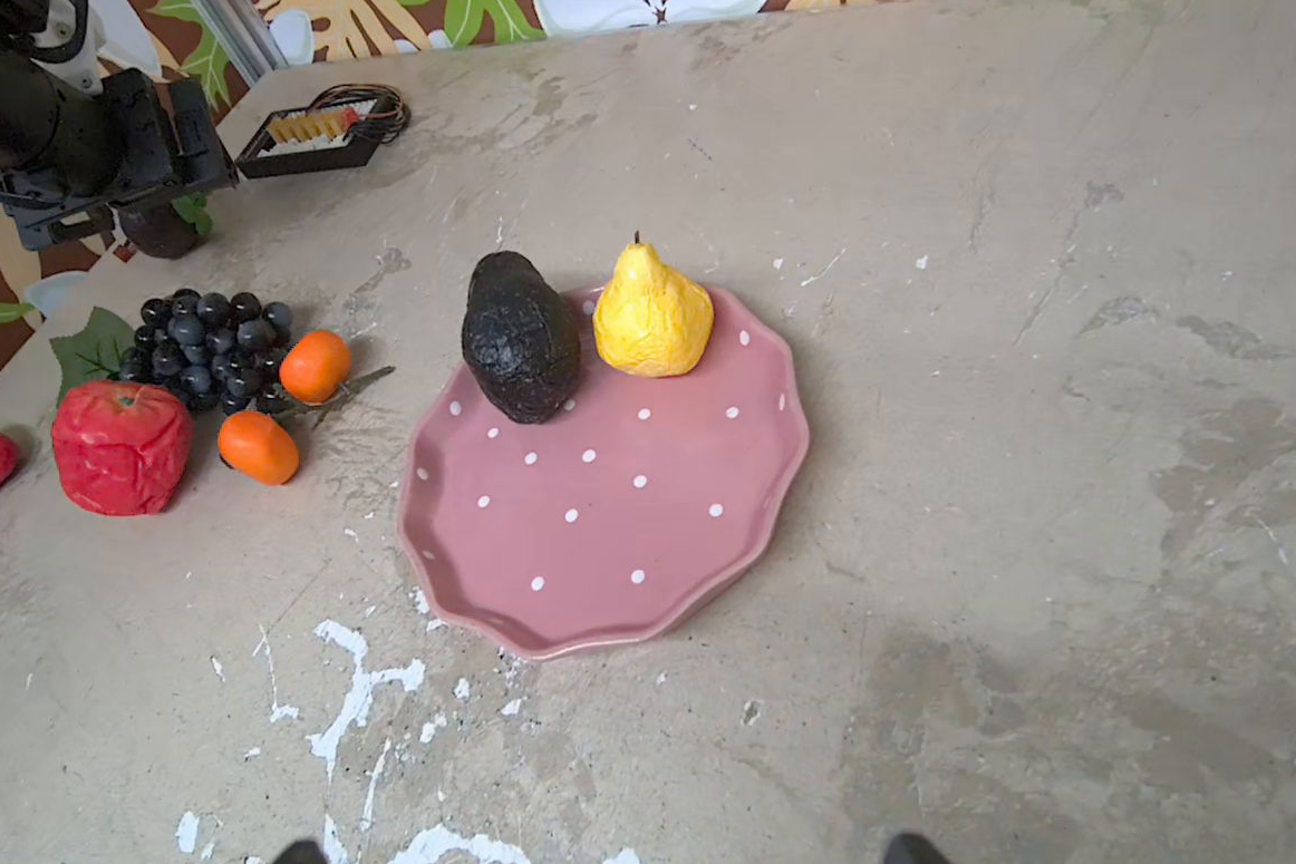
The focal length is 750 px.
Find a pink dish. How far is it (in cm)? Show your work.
Position in the image: (607, 531)
Edges: (404, 549), (808, 421)
Size in the image = √((808 - 404)² + (549 - 421)²) = 424 px
Real size ≈ 19.0 cm
Depth = focal length · real size / size in the image = 750 · 19.0 / 424 = 33.6 cm
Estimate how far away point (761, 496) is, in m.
0.316
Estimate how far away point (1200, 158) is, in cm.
35.1
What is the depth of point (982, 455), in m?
0.308
